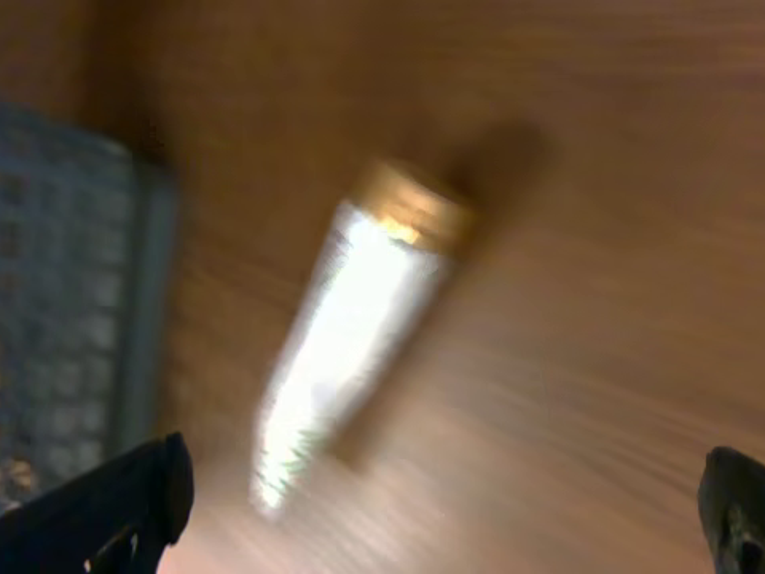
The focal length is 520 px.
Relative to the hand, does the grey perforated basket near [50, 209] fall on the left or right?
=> Looks like left.
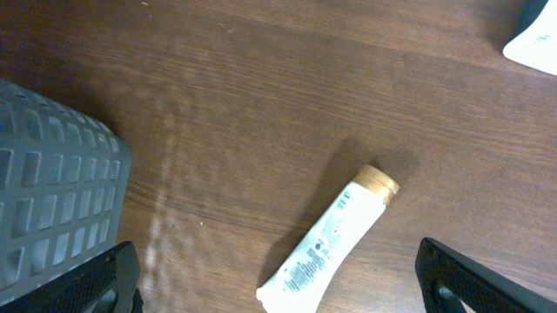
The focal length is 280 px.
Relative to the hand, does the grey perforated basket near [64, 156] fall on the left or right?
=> Looks like left.
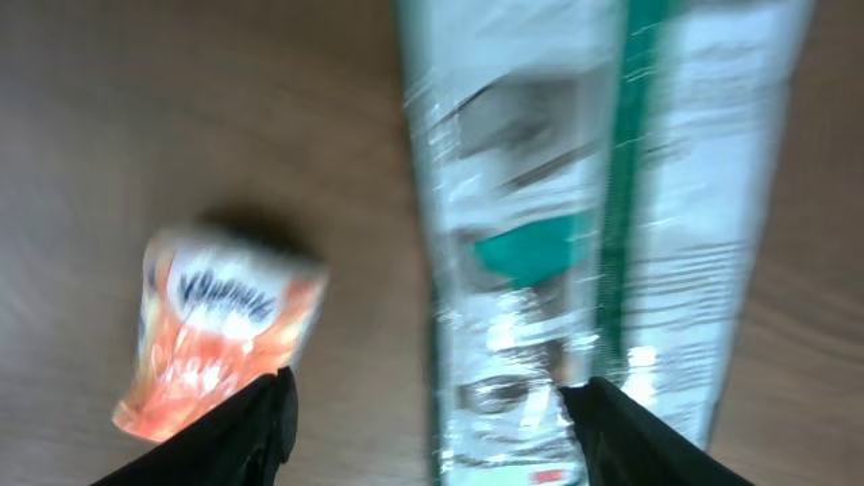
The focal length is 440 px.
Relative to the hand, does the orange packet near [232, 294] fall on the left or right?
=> Looks like left.
